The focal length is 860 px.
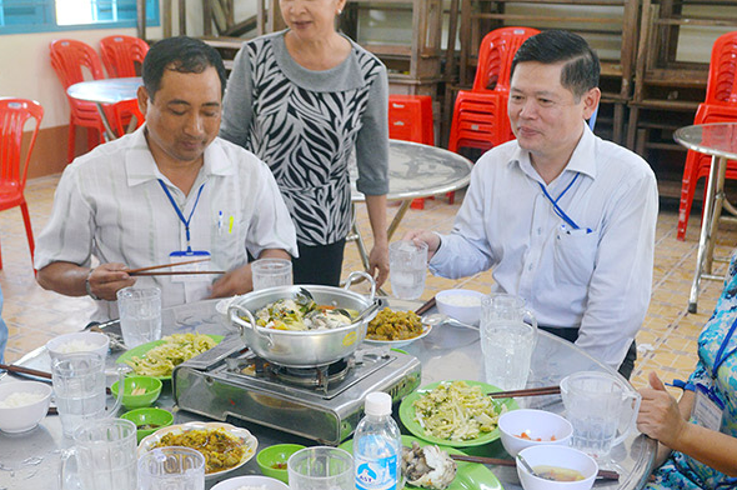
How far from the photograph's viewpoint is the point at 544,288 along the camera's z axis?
8.34ft

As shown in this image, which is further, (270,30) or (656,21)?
(270,30)

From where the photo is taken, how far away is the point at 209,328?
2116mm

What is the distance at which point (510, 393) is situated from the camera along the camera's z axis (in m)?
1.71

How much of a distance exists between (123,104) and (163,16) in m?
2.51

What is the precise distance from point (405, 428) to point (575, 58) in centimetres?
121

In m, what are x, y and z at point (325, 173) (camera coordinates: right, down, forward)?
(-0.15, -0.25, 3.01)

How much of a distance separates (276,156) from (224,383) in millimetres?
1489

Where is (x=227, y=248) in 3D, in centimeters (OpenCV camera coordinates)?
(-40, 1, 248)

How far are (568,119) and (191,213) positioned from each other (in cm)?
108

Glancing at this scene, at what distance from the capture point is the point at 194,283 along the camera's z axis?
2.39m

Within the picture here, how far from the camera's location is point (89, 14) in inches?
311

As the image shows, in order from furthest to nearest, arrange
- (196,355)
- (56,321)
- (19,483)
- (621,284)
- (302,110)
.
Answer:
(56,321), (302,110), (621,284), (196,355), (19,483)

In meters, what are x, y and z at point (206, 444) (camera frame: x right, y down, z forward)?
(-0.28, 0.35, 1.49)

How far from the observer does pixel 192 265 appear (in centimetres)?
240

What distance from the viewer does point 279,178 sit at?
300 cm

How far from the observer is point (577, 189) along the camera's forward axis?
8.15 ft

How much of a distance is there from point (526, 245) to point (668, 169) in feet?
16.8

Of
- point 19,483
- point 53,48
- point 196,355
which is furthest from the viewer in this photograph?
point 53,48

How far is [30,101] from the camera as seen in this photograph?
477 centimetres

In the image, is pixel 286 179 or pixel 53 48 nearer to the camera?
pixel 286 179

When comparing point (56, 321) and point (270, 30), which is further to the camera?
point (270, 30)

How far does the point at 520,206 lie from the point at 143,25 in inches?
253
